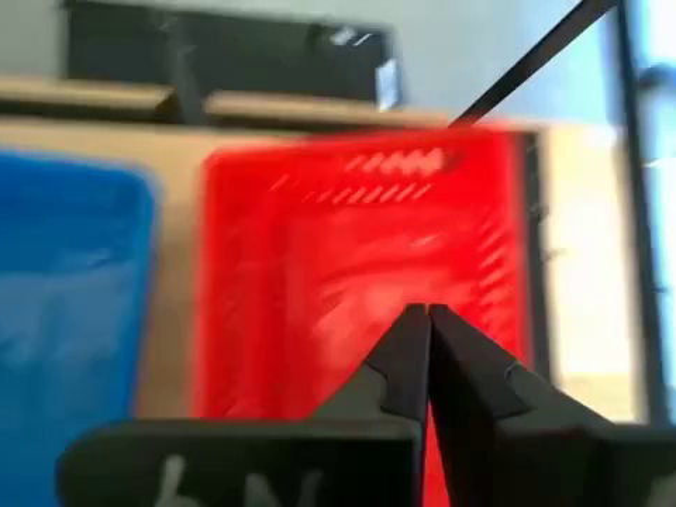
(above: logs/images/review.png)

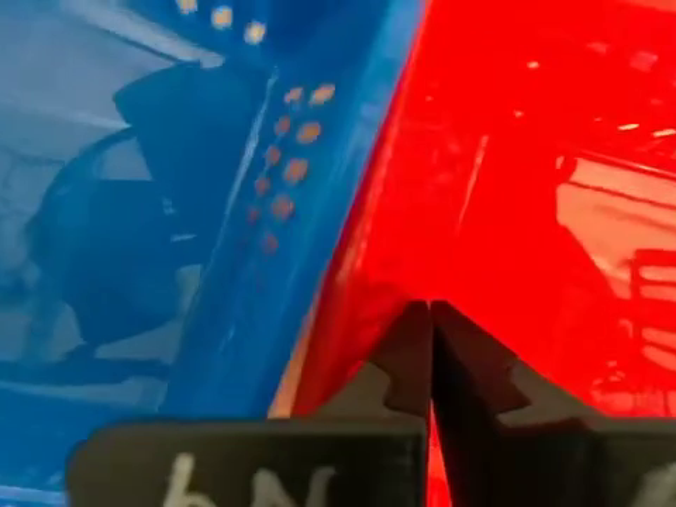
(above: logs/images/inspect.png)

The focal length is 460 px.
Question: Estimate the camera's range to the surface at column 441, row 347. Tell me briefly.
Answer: Close to 3.3 inches.

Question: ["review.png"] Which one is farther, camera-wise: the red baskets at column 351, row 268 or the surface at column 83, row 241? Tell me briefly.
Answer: The surface at column 83, row 241 lies farther out.

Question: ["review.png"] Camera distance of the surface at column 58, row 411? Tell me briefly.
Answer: About 9.3 inches from the camera.

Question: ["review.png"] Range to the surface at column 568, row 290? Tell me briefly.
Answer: I'd say 12.1 inches.

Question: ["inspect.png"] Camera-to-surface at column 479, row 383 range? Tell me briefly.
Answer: Around 2.6 inches.

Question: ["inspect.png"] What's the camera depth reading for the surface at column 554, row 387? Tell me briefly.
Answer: That's 2.5 inches.

